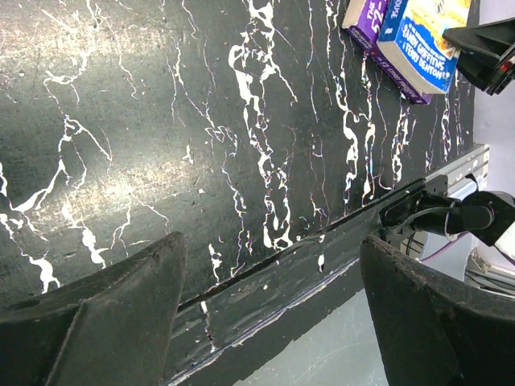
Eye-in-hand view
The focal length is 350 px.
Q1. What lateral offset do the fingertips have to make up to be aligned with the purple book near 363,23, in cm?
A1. right by 9.6 centimetres

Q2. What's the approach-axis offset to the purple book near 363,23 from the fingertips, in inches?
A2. 12.1 inches

